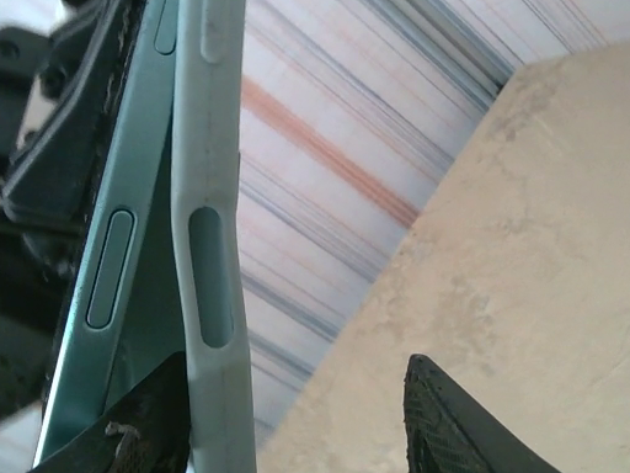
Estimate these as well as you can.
**Distance of the surface at <46, 270> relative to the surface at <170, 32> (centimetres)? Answer in JSON.**
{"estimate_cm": 18.3}

**How far is the surface at <170, 32> from where the picture was taken (centimetres)? Answer in JSON.**
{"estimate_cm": 8.1}

**what is the distance from camera to the surface at <447, 99> minus the distance to the surface at <594, 31>
(in centimetres) Answer in JSON.**
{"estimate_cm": 19.4}

